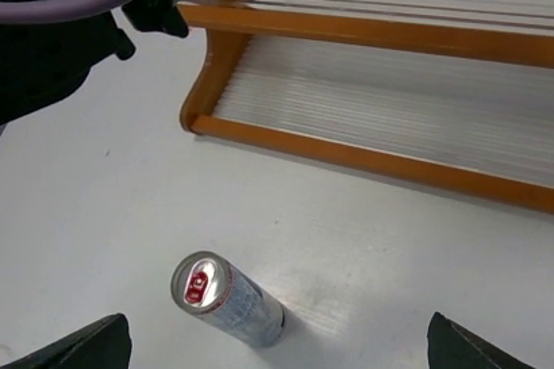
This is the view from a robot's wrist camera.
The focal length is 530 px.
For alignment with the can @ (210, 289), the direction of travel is left.
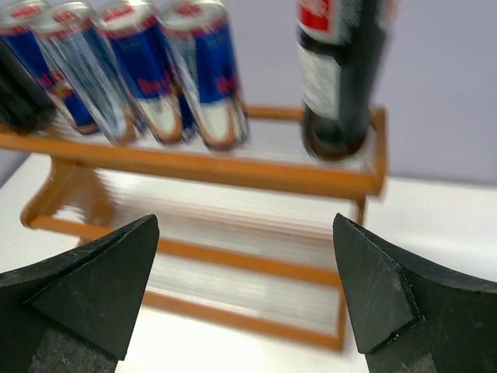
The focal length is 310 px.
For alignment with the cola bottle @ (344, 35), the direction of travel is right.
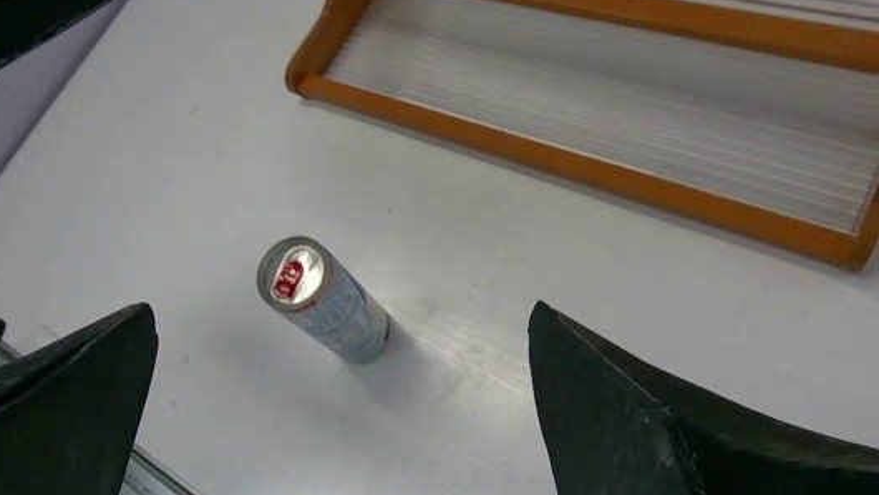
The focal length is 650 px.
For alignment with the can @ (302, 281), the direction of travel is left.
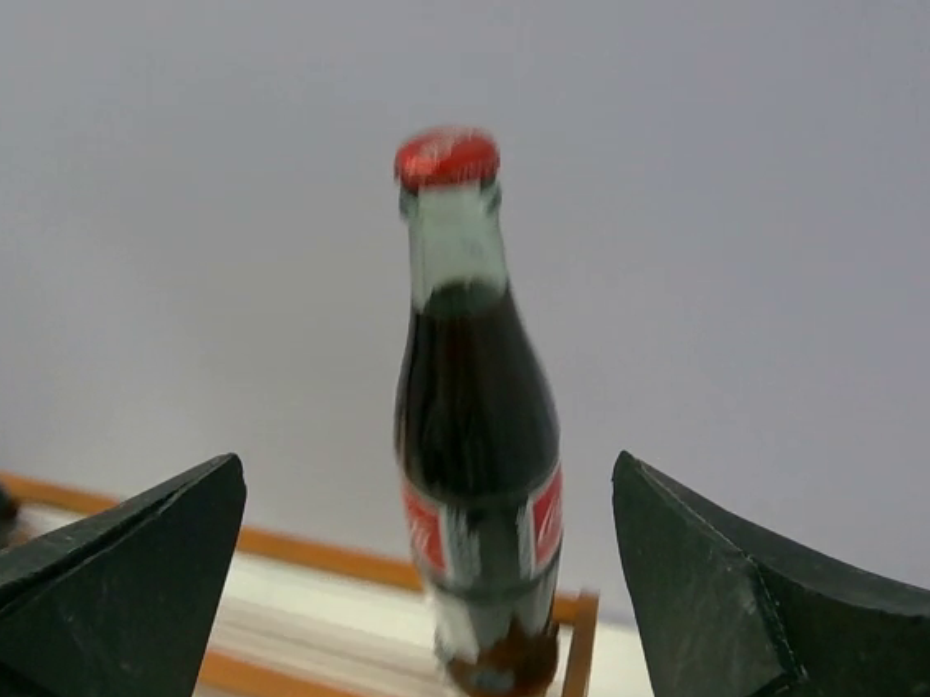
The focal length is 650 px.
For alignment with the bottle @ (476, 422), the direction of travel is right.
